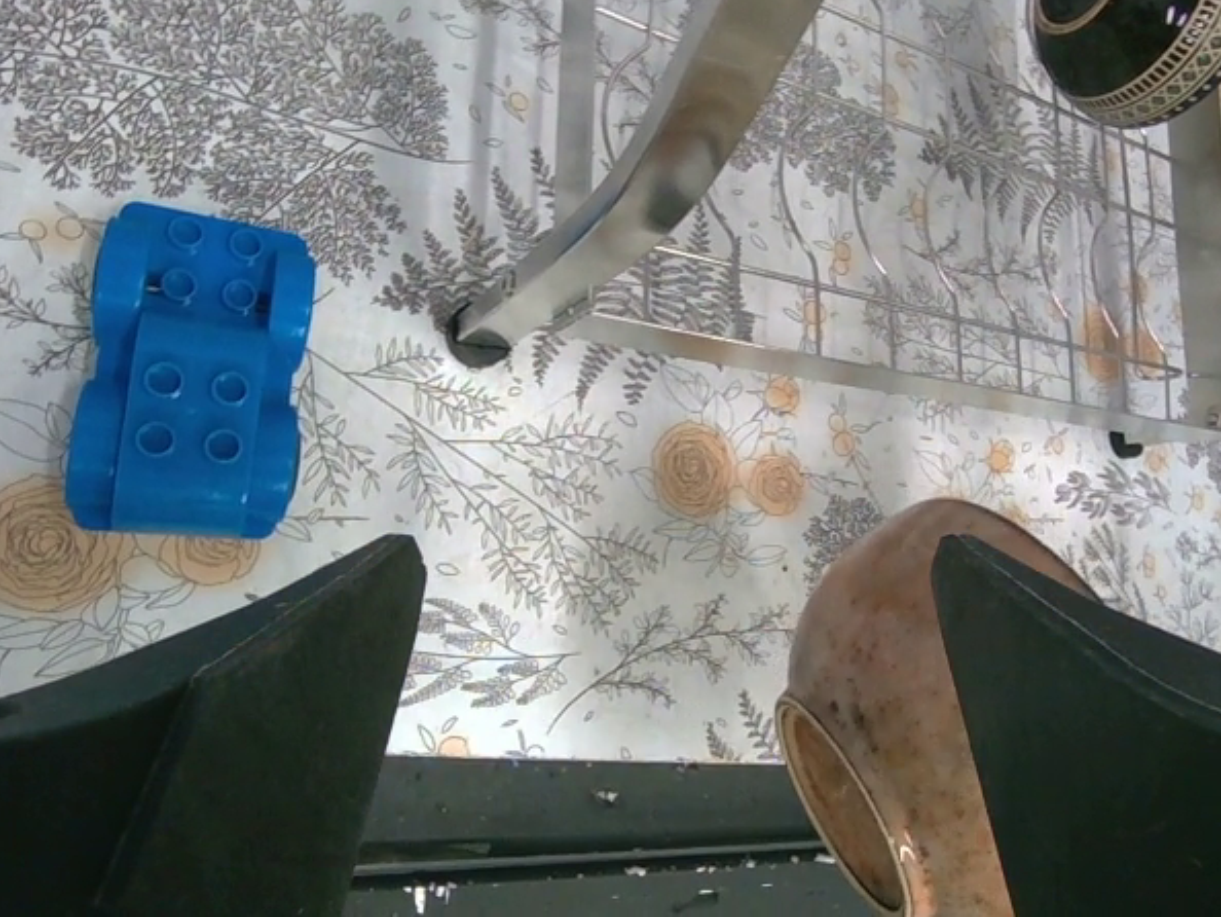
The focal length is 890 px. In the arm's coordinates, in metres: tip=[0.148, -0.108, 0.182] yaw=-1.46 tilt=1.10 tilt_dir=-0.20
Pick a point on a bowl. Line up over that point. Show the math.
Bowl: pixel (1154, 1)
Going straight down, the gripper lands at: (421, 551)
Offset right in the image ≈ 0.275 m
Offset up in the image ≈ 0.236 m
Image right, in the arm's axes = (cos(yaw), sin(yaw)) = (cos(-1.46), sin(-1.46)) = (0.111, -0.994)
Image up, in the arm's axes = (-sin(yaw), cos(yaw)) = (0.994, 0.111)
Move = offset right × image right + offset up × image up = 0.275 × (0.111, -0.994) + 0.236 × (0.994, 0.111) = (0.265, -0.247) m
New position = tip + move = (0.148, -0.108) + (0.265, -0.247) = (0.413, -0.355) m
Distance to move = √(0.265² + (-0.247)²) = 0.362 m
Lined up to begin with (within 0.02 m)? 0.362 ≥ 0.02, so no
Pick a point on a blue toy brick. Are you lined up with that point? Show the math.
Blue toy brick: pixel (202, 288)
Going straight down, the gripper lands at: (421, 551)
Offset right in the image ≈ -0.072 m
Offset up in the image ≈ 0.075 m
Image right, in the arm's axes = (cos(yaw), sin(yaw)) = (cos(-1.46), sin(-1.46)) = (0.111, -0.994)
Image up, in the arm's axes = (-sin(yaw), cos(yaw)) = (0.994, 0.111)
Move = offset right × image right + offset up × image up = -0.072 × (0.111, -0.994) + 0.075 × (0.994, 0.111) = (0.067, 0.080) m
New position = tip + move = (0.148, -0.108) + (0.067, 0.080) = (0.215, -0.028) m
Distance to move = √(0.067² + 0.080²) = 0.104 m
Lined up (within 0.02 m)? 0.104 ≥ 0.02, so no
